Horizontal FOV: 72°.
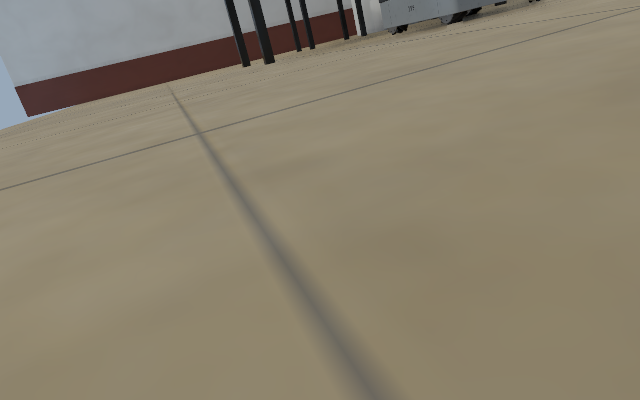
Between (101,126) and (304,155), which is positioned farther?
(101,126)

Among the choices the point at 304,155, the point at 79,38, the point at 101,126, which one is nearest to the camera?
the point at 304,155

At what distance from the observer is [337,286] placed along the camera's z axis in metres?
0.120

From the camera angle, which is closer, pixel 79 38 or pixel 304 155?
pixel 304 155

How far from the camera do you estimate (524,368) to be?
0.261ft

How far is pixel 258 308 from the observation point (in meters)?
0.119

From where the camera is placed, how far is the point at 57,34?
4.622 meters

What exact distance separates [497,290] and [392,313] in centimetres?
2.5

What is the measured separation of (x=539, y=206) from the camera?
0.136 meters

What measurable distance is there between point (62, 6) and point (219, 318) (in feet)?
18.216

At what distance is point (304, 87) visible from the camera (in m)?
0.669

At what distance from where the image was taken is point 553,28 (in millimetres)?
632

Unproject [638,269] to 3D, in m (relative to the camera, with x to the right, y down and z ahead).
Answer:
(0.070, 0.015, 0.098)

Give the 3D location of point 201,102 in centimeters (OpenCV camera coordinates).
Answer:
(-23.3, -19.1, 87.3)

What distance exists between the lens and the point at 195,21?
501.3 cm

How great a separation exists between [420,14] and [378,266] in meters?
1.852

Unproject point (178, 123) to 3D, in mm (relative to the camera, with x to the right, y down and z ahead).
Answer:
(-193, -104, 605)

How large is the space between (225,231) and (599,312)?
13.0cm

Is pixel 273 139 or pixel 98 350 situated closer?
pixel 98 350

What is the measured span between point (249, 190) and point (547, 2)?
162.4 cm

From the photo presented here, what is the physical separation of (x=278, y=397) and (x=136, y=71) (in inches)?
214.48

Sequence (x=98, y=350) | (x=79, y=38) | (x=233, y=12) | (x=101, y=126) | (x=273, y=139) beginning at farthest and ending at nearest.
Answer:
(x=79, y=38), (x=233, y=12), (x=101, y=126), (x=273, y=139), (x=98, y=350)

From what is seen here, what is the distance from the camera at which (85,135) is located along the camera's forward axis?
777 millimetres
